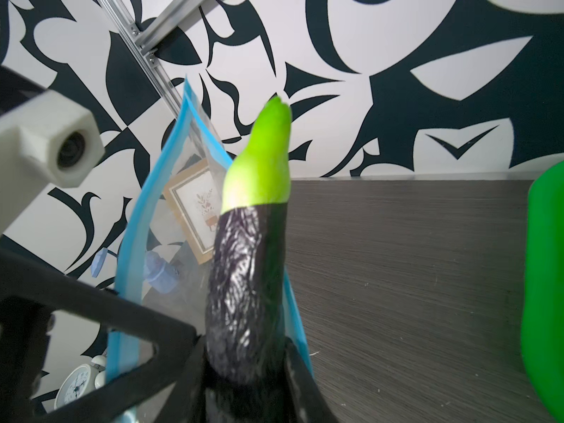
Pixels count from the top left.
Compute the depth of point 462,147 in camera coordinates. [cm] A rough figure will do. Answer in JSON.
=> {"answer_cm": 42}
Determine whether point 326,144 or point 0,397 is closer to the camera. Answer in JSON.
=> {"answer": "point 0,397"}
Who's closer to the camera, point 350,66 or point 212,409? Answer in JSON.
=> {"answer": "point 212,409"}
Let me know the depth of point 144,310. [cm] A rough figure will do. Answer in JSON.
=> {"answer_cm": 8}
